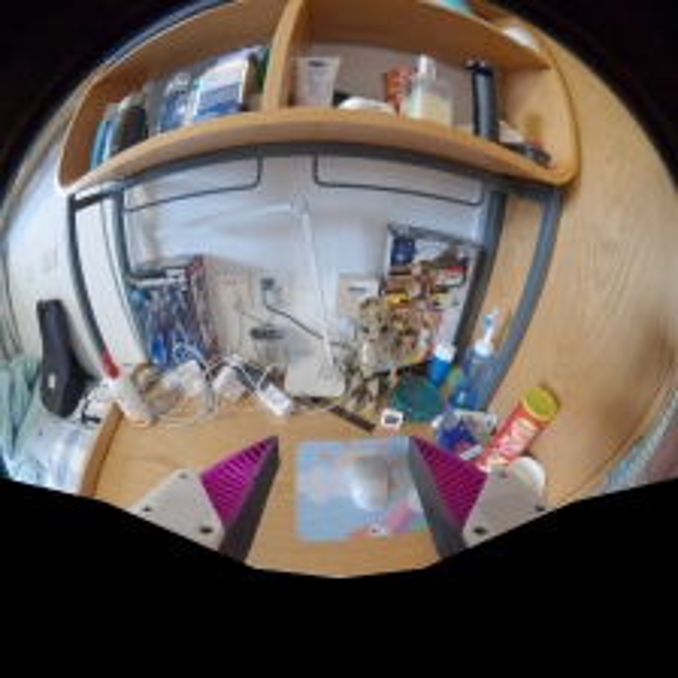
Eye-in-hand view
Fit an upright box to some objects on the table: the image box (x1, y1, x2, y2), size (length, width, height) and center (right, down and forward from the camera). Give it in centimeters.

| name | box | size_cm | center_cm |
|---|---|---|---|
| teal round container | [390, 378, 442, 424] | [11.9, 10.4, 3.6] | [17.3, 14.5, 58.0] |

